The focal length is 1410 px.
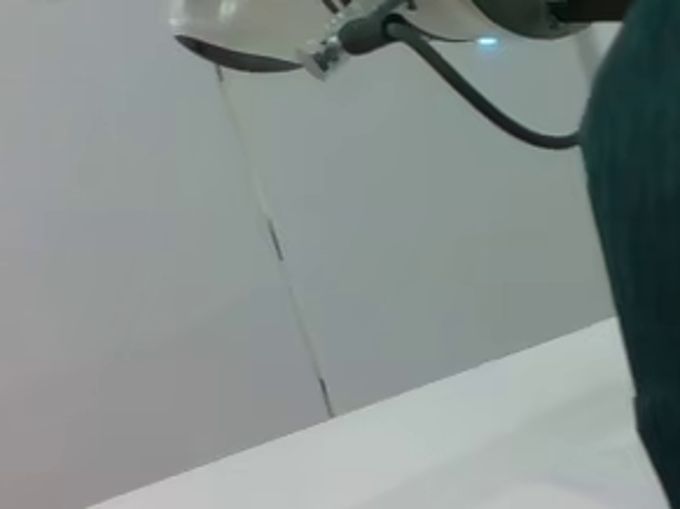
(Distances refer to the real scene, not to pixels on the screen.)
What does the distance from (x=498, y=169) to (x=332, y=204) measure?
16.2 cm

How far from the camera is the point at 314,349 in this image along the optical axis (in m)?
1.374

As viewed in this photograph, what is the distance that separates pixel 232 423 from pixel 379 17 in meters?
1.088

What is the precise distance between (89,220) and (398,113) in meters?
0.302

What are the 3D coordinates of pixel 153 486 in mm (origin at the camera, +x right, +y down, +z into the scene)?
(-91, 115, 726)

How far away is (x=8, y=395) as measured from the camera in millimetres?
1380

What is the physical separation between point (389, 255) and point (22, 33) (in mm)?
391

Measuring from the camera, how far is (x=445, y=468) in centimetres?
60.0

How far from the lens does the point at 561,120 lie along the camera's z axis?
1335mm

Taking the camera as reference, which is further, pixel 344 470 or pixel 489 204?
pixel 489 204

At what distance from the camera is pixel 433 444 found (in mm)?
634

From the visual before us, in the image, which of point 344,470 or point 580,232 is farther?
point 580,232

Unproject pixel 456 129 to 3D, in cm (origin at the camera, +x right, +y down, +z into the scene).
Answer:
(11.0, -11.9, 133.7)

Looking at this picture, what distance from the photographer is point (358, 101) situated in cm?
133.1

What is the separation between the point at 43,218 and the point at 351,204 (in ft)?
0.926

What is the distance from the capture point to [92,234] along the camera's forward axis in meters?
1.352

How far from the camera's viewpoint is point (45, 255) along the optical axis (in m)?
1.355

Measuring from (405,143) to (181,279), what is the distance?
0.246 metres

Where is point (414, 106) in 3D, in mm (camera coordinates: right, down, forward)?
(70, -140, 1333)

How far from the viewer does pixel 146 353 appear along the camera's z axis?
4.505ft
